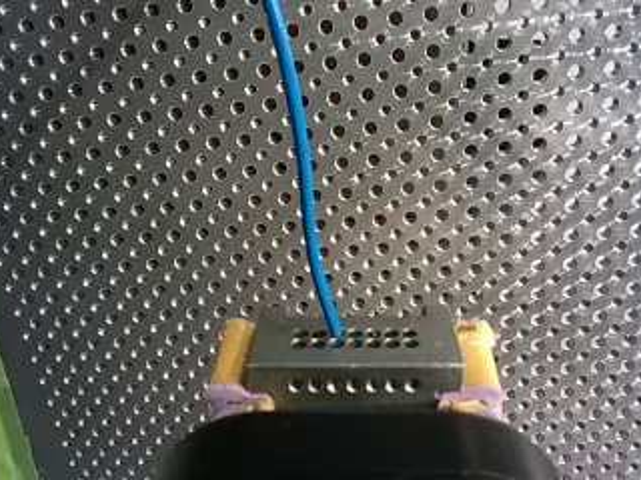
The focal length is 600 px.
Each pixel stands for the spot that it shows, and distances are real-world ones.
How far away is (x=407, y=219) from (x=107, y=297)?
8.73 inches

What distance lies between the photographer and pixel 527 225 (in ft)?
1.242

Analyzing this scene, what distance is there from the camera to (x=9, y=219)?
1.393 feet

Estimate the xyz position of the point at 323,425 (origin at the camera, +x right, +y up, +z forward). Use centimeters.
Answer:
(0.0, -2.5, 8.1)

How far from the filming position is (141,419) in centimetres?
47.5

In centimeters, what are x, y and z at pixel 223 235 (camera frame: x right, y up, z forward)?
(-6.5, 0.3, 40.8)

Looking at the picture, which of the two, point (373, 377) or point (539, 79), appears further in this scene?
point (539, 79)

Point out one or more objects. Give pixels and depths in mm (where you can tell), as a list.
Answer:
- connector (353, 341): 118 mm
- table (571, 201): 373 mm
- blue cable (299, 151)

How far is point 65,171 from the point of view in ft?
1.331

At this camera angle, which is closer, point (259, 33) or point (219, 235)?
point (259, 33)

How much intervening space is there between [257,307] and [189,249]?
6.2cm

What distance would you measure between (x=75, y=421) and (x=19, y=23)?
294mm

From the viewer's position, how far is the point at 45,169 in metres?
0.407

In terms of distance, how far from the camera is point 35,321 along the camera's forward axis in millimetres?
457

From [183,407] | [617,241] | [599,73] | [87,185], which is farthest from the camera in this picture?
[183,407]

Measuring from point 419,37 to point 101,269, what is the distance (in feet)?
0.873

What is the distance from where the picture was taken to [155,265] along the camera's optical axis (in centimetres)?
42.7

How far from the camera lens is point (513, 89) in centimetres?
35.0
